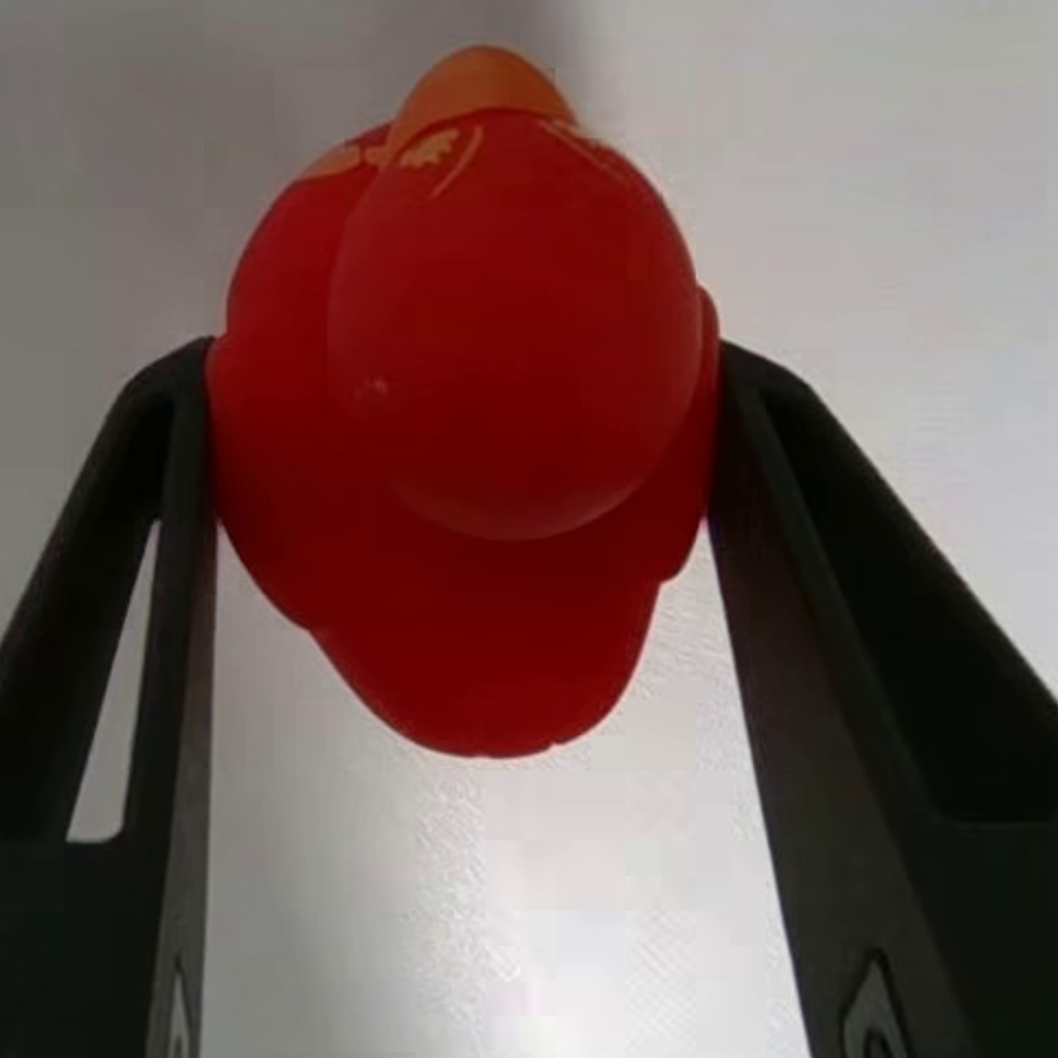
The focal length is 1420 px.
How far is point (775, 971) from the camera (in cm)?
17.2
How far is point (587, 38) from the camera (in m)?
0.151
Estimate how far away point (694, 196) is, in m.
0.155
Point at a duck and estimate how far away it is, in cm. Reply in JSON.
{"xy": [479, 396], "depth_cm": 11.0}
